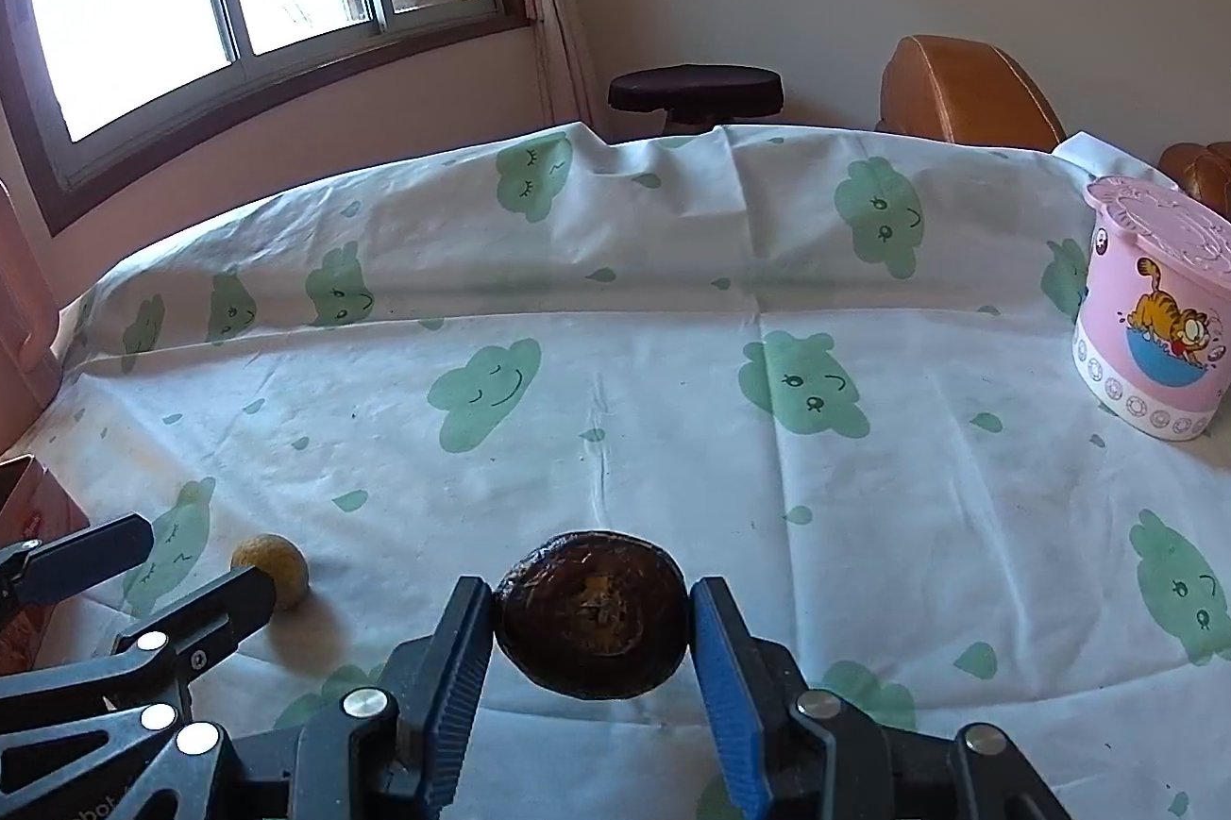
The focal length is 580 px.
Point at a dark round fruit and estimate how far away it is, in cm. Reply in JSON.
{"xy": [592, 616], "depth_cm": 11.3}
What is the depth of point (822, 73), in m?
1.750
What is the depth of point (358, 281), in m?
0.285
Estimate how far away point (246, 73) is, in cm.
102.0
